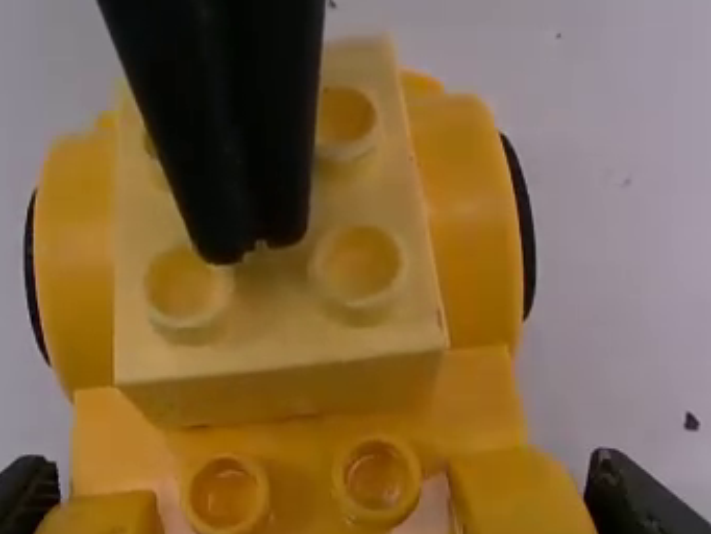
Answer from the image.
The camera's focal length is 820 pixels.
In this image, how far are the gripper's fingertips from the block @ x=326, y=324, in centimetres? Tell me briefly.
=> Around 3.2 cm, I'd say.
